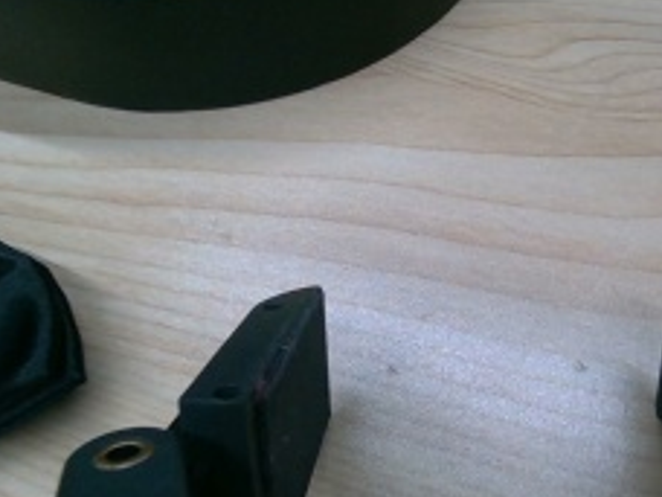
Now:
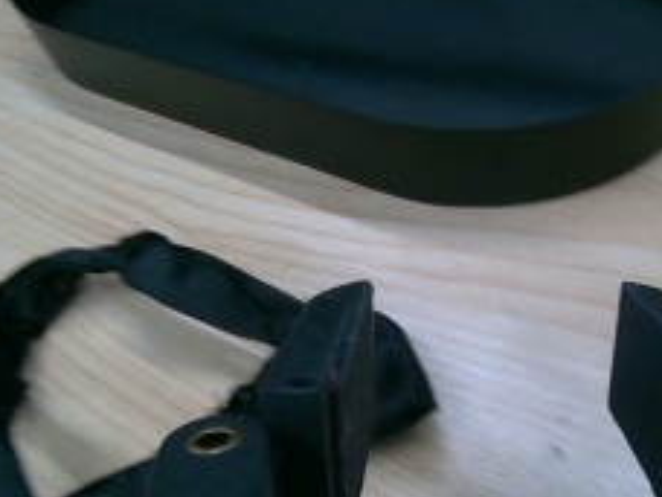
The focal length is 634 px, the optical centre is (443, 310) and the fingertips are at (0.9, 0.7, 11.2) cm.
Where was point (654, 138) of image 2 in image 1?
[422, 15]
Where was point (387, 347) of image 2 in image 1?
[21, 296]
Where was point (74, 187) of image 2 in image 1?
out of view
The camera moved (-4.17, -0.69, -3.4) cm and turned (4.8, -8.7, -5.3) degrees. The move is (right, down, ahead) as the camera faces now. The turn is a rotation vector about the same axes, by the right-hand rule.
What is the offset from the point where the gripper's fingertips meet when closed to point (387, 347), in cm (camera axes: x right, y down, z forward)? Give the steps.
In image 1: (21, 296)
Lens distortion: small
Without the rotation = (21, 296) rotated by (-4.8, 8.7, 5.3) degrees = (149, 317)
Shift in x = 149 − 387 = -238 px
Pixels from centre = 149 − 443 = -294 px
Depth = (focal length × move right − pixels from centre × move ahead) ÷ shift = (634 × (-4.17) − (-294) × (-3.4)) ÷ (-238) = (-2643.78 − 999.6) ÷ (-238) = -3643.38 ÷ (-238) = 15.3 cm
Right of the camera = (x − centre x) × depth ÷ focal length = (387 − 443) × 15.3 ÷ 634 = -1.4 cm
Down from the camera = (y − centre y) × depth ÷ focal length = (347 − 310) × 15.3 ÷ 634 = 0.9 cm
From the fingertips = (right, down, depth) − fingertips = (-1.4, 0.9, 15.3) − (0.9, 0.7, 11.2) = (-2.3, 0.2, 4.1) cm
Would closing now pinch that exact spot? no
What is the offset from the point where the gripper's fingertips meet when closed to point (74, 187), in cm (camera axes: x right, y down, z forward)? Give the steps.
In image 1: out of view, so can't triangulate
Depth ≈ 21.9 cm
Right of the camera ≈ -12.9 cm
Down from the camera ≈ -4.3 cm
From the fingertips = (right, down, depth) − fingertips = (-12.9, -4.3, 21.9) − (0.9, 0.7, 11.2) = (-13.8, -5.0, 10.7) cm
Would closing now pinch that exact spot? no
